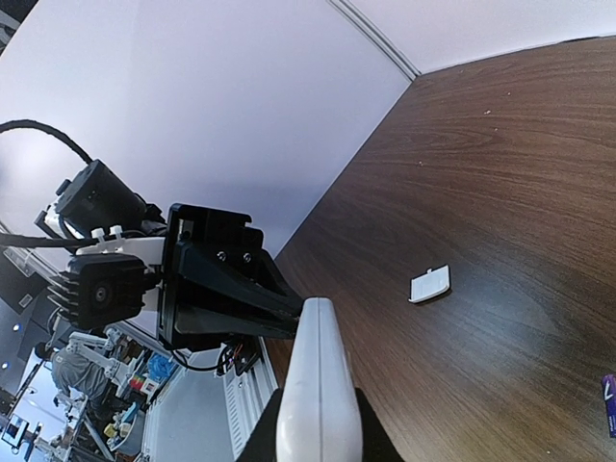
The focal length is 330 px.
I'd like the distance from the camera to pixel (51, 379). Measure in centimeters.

About 295.9cm.

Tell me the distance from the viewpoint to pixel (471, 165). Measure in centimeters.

About 40.3cm.

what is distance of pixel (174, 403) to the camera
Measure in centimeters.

About 71.1cm.

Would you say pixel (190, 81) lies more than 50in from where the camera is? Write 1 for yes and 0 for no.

0

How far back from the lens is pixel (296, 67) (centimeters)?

About 73.0cm.

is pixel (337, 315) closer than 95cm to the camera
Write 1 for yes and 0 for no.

1

